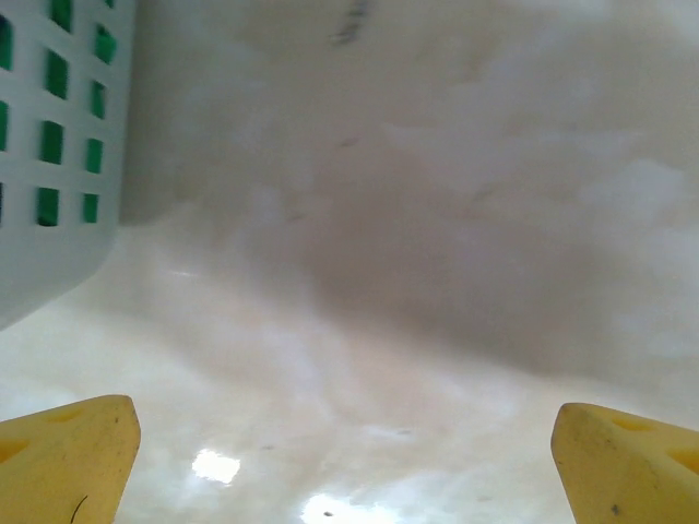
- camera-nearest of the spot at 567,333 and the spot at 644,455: The spot at 644,455.
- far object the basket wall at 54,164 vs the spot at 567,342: The spot at 567,342.
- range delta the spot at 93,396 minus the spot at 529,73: 2.2 cm.
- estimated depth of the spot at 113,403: 8.6 cm.
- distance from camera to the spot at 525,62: 10.1 cm.
